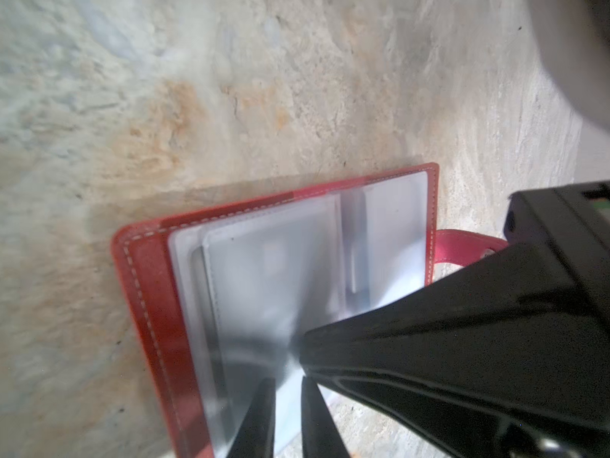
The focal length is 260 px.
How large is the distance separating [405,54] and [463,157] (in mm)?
86

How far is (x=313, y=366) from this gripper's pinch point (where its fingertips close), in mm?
12

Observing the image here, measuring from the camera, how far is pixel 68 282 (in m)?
0.059

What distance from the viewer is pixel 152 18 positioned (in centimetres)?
6.4

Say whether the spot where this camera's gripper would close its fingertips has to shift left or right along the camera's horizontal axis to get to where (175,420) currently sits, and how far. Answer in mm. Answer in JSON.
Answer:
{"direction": "left", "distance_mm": 35}

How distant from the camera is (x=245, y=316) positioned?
8.9 centimetres

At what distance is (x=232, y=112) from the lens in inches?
3.14

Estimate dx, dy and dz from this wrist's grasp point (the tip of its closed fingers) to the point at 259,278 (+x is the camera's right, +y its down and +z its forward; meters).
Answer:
(-0.010, -0.038, 0.000)

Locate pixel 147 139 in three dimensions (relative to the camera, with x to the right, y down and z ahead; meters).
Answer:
(-0.042, -0.022, 0.066)

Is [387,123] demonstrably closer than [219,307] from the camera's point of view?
No

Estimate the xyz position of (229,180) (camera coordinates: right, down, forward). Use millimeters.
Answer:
(-25, -14, 82)

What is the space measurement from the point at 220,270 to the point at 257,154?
1.51 inches

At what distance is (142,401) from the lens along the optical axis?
7.2cm

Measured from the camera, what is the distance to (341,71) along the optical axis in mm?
106

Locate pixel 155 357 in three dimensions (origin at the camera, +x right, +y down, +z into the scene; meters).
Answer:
(-0.045, 0.036, 0.072)

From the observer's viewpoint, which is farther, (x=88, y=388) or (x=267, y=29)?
(x=267, y=29)

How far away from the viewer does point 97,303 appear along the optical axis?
6.3 cm

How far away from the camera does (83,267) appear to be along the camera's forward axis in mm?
60

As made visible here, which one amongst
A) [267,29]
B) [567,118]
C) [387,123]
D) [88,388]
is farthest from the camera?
[567,118]

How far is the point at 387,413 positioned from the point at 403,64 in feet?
0.464

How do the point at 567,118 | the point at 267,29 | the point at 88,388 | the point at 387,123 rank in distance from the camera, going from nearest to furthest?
1. the point at 88,388
2. the point at 267,29
3. the point at 387,123
4. the point at 567,118

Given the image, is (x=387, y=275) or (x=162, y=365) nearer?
(x=162, y=365)

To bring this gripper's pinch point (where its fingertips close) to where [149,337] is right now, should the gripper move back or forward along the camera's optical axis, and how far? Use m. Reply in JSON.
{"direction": "back", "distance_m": 0.020}

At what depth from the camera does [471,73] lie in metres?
0.174

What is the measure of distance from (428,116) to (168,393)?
0.561 ft

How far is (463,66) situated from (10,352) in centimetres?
23.1

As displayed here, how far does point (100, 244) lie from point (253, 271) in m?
0.045
